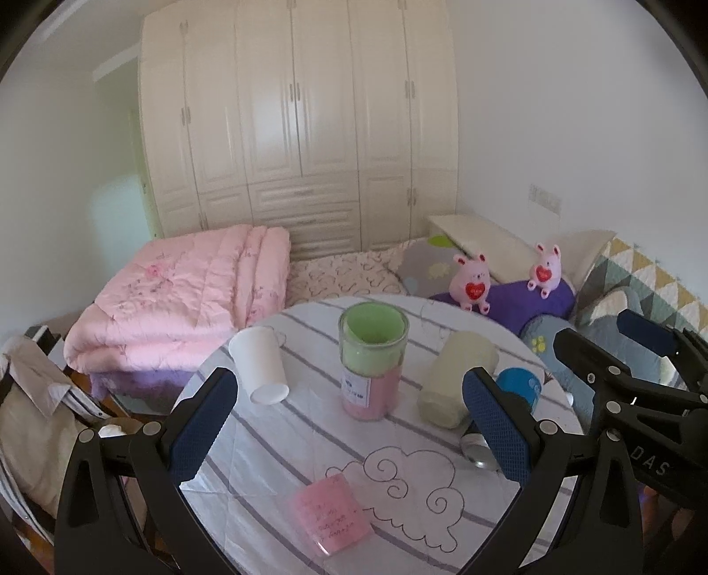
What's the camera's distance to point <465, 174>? The camera is 1772 mm from point <465, 174>.
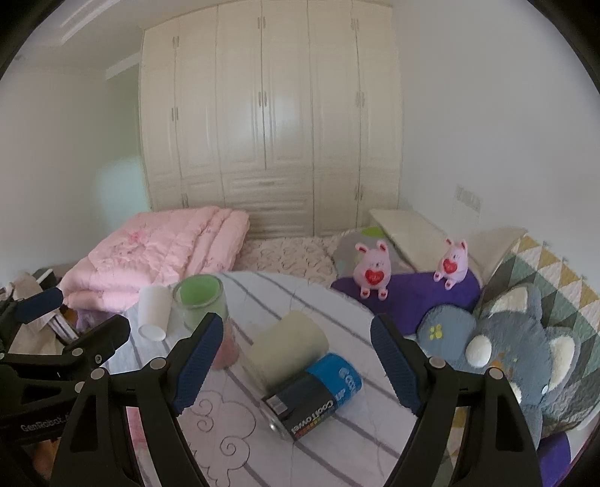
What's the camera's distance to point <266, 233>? The camera is 2113 mm from point <266, 233>.
